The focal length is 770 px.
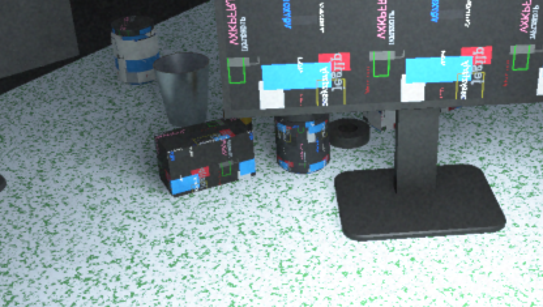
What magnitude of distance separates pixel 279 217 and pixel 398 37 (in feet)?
0.97

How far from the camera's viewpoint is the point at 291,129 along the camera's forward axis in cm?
111.4

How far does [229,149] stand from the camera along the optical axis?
1118 millimetres

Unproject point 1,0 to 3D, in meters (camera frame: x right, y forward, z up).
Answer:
(-0.380, 1.143, 0.217)

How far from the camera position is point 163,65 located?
1316 millimetres

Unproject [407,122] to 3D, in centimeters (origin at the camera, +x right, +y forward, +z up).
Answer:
(18.0, 101.1, 4.1)

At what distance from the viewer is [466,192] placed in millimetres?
1063

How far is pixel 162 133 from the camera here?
1128 mm

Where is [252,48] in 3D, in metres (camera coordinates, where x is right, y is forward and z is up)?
(-0.022, 0.949, 0.127)

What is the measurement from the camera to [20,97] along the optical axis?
144.8 cm

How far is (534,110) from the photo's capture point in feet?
4.26

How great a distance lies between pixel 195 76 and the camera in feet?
4.13

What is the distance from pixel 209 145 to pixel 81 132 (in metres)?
0.31

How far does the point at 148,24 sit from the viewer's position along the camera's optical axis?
1437mm
